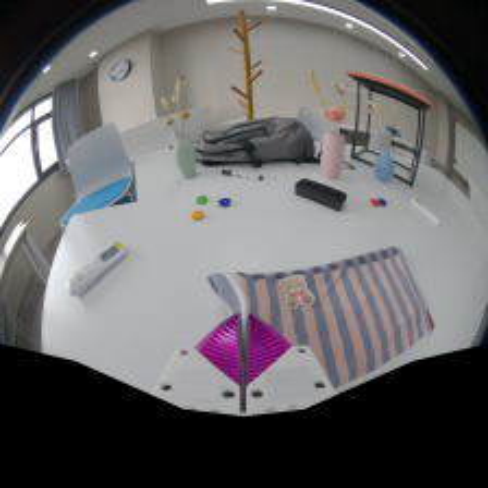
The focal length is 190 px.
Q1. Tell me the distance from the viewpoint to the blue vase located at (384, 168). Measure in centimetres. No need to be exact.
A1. ~53 cm.

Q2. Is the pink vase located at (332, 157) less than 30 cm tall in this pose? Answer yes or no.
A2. Yes.

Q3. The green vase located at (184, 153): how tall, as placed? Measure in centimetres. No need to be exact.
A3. ~13 cm.

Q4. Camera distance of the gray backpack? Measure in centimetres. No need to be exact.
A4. ~59 cm.

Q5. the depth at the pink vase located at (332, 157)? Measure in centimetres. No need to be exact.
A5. ~51 cm.

